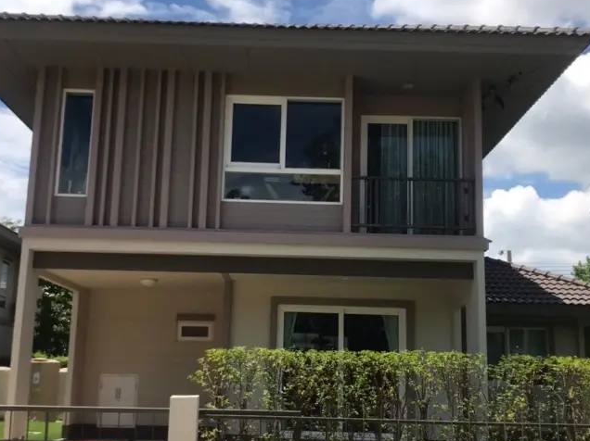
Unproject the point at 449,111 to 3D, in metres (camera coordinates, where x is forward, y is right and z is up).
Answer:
(11.69, 2.65, 1.87)

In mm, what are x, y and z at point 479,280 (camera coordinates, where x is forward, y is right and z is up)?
(10228, 2786, -907)

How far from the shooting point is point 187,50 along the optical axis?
1055 centimetres

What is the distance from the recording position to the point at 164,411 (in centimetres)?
604

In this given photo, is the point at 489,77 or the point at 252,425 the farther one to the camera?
the point at 489,77

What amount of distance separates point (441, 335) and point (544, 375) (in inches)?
200

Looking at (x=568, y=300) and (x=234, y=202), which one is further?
(x=568, y=300)

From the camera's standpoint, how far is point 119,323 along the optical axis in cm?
1355

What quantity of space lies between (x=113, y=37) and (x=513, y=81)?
638 centimetres

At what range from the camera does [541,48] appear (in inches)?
399

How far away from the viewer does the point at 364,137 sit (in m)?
11.6

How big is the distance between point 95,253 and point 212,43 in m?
3.69

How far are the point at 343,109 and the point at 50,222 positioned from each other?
503cm

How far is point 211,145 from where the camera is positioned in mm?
10903

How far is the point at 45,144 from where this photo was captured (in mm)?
10947

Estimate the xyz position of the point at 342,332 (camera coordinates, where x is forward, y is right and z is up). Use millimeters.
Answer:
(11607, 822, -1928)

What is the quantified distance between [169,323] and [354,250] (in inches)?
196

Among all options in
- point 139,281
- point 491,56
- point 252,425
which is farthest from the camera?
point 139,281

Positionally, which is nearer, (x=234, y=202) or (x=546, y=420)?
(x=546, y=420)

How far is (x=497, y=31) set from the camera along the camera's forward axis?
398 inches

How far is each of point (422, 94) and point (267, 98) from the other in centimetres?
269

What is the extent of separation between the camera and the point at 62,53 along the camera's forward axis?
420 inches

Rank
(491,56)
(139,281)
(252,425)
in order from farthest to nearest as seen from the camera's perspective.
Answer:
(139,281), (491,56), (252,425)
